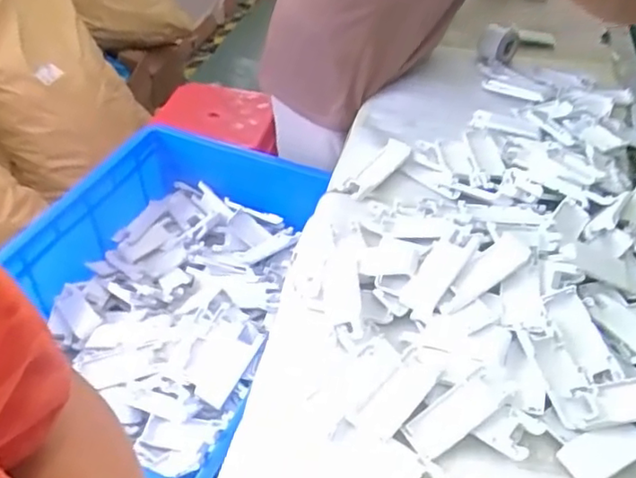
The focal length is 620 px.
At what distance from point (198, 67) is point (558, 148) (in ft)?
6.629

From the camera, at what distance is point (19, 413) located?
0.221 metres

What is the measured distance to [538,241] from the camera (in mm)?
707

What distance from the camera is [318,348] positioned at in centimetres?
62.4

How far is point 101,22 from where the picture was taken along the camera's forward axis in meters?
2.035

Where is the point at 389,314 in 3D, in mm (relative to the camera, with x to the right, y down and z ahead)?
(75, 79, 653)

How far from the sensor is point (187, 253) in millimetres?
977

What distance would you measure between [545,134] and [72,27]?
4.171 feet

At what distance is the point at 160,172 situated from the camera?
106.5 centimetres

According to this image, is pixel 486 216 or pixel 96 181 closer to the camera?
pixel 486 216

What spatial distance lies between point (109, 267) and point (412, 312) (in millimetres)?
538

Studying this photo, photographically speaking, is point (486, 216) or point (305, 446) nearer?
point (305, 446)

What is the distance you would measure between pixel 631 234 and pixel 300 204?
1.576 feet

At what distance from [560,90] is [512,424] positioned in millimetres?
680

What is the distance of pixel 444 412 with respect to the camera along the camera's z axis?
55.6 cm

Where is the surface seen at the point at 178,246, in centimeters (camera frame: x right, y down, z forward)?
(-22.2, 1.2, 99.0)

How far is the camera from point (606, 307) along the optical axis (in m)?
0.661

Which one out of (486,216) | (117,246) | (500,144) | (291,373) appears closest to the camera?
(291,373)

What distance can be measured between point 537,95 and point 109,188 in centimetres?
70.7

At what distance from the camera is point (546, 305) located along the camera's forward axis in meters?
0.618

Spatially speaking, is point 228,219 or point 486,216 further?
point 228,219

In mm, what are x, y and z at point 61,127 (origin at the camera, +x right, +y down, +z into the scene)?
(-678, -295, 1641)

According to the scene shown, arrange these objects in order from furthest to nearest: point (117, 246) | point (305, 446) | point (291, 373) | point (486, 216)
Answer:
point (117, 246), point (486, 216), point (291, 373), point (305, 446)
